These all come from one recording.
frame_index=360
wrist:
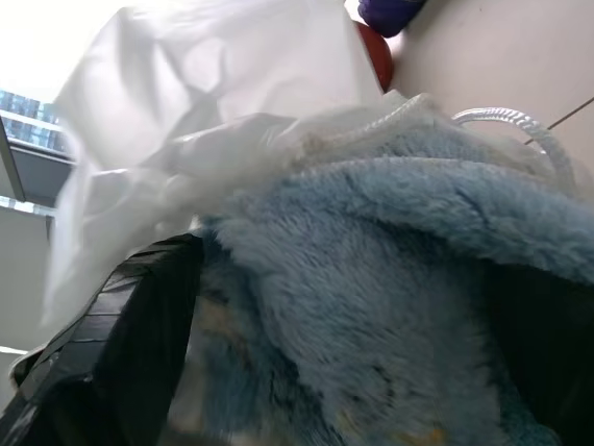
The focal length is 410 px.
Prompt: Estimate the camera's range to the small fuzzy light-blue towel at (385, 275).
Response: 0.078 m

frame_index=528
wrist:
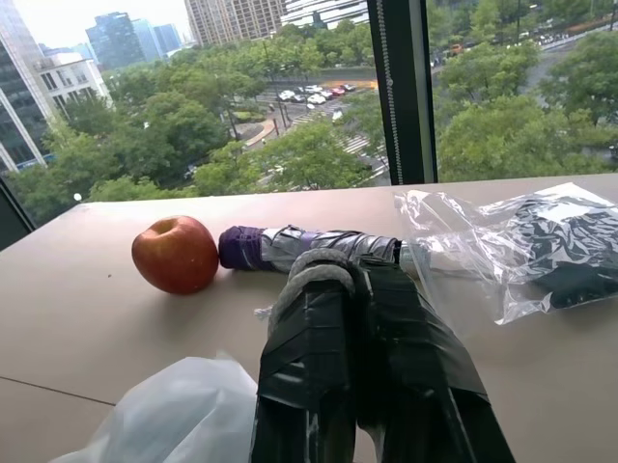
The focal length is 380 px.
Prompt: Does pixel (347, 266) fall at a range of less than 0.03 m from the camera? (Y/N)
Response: N

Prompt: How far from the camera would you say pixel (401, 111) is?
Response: 0.627 m

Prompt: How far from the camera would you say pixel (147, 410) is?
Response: 0.221 m

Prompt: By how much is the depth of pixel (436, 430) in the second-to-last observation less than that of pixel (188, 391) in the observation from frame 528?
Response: 0.152 m

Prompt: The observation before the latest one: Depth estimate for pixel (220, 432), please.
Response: 0.093 m

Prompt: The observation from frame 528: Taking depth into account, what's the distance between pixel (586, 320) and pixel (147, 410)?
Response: 0.293 m

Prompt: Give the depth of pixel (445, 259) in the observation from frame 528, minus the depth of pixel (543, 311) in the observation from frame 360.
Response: 0.240 m

